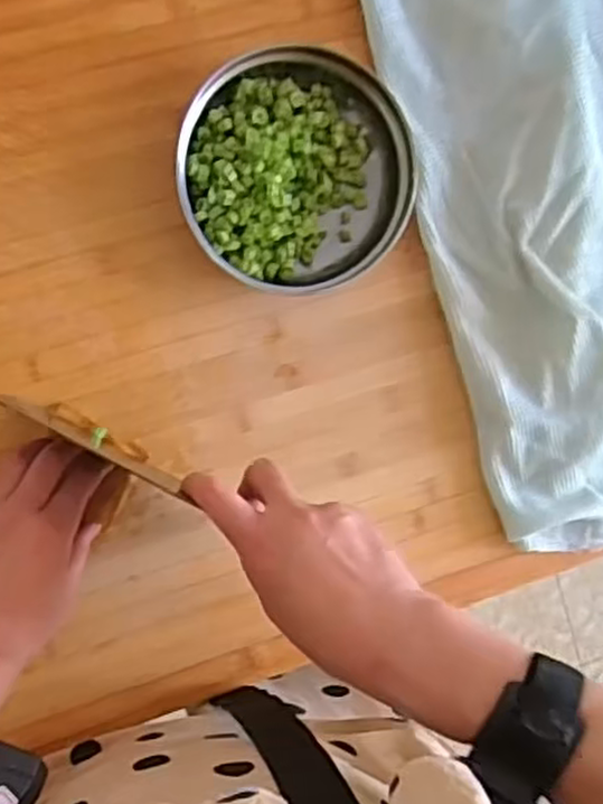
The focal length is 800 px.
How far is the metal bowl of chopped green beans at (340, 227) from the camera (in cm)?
53.2
